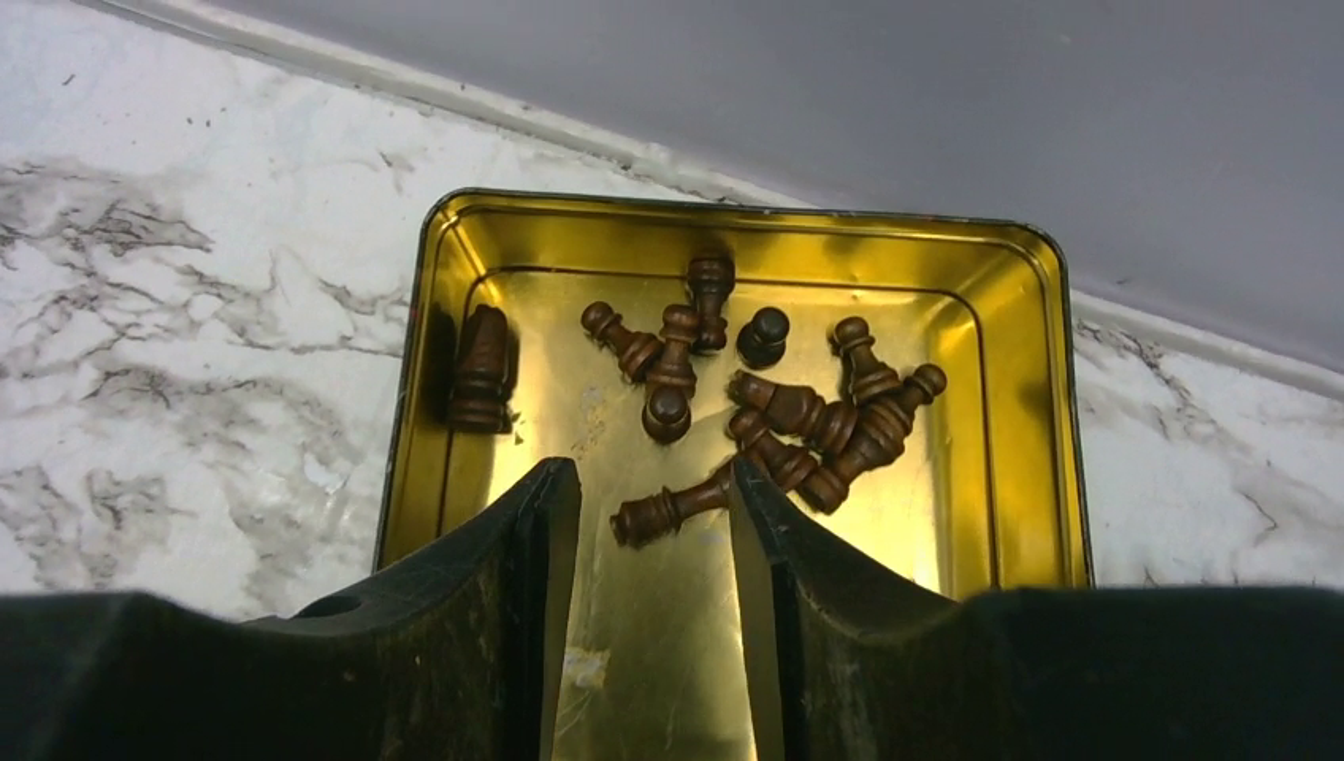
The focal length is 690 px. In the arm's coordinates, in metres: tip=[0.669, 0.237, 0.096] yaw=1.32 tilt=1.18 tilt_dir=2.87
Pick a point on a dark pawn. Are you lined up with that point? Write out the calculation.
Dark pawn: at (763, 333)
Going straight down, the gripper lands at: (650, 508)
Gap right in the picture ≈ 0.032 m
Gap up in the picture ≈ 0.047 m
Picture right, in the arm's axes = (cos(yaw), sin(yaw)) = (cos(1.32), sin(1.32)) = (0.248, 0.969)
Picture up, in the arm's axes = (-sin(yaw), cos(yaw)) = (-0.969, 0.248)
Move = gap right · picture right + gap up · picture up = 0.032 · (0.248, 0.969) + 0.047 · (-0.969, 0.248) = (-0.038, 0.043) m
Goal = tip + move = (0.669, 0.237) + (-0.038, 0.043) = (0.631, 0.280) m
Length of the move = √((-0.038)² + 0.043²) = 0.057 m
Lined up (within 0.02 m)? 0.057 ≥ 0.02, so no
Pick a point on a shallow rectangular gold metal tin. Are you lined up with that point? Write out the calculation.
Shallow rectangular gold metal tin: at (967, 516)
Going straight down, the gripper lands at: (650, 508)
Gap right in the picture ≈ 0.099 m
Gap up in the picture ≈ -0.001 m
Picture right, in the arm's axes = (cos(yaw), sin(yaw)) = (cos(1.32), sin(1.32)) = (0.248, 0.969)
Picture up, in the arm's axes = (-sin(yaw), cos(yaw)) = (-0.969, 0.248)
Move = gap right · picture right + gap up · picture up = 0.099 · (0.248, 0.969) + (-0.001) · (-0.969, 0.248) = (0.026, 0.096) m
Goal = tip + move = (0.669, 0.237) + (0.026, 0.096) = (0.695, 0.333) m
Length of the move = √(0.026² + 0.096²) = 0.099 m
Lined up (within 0.02 m)? 0.099 ≥ 0.02, so no
